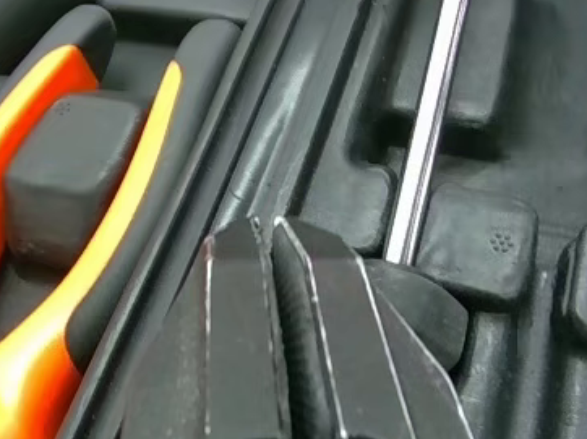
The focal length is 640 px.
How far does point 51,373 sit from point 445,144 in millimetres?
84

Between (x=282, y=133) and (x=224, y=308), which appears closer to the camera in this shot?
(x=224, y=308)

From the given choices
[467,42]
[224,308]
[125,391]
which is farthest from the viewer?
[467,42]

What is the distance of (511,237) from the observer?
10.3 centimetres

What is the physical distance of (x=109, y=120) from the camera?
128 mm

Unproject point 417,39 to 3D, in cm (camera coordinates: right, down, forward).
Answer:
(2.6, -3.7, 13.5)

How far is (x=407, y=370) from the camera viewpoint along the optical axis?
0.065 metres

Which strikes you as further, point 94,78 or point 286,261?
point 94,78

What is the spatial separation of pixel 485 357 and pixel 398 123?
5.0cm

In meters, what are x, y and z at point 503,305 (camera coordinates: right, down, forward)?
(0.032, 0.013, 0.099)

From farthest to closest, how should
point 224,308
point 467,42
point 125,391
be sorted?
1. point 467,42
2. point 125,391
3. point 224,308

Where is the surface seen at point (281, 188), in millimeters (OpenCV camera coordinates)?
(-2, -5, 109)

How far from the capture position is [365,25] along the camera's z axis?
0.422 ft

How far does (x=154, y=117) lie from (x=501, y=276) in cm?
7.0

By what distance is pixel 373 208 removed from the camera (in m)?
0.109

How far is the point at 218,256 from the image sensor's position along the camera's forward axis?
0.082 meters

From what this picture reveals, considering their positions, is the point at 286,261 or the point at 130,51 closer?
the point at 286,261

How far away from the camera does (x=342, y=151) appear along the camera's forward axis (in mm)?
115

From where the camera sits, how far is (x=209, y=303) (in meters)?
0.071

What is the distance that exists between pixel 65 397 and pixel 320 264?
4.9 cm

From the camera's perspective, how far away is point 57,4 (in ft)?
0.503

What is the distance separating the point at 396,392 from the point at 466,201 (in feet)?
0.173

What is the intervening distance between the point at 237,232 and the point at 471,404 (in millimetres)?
42
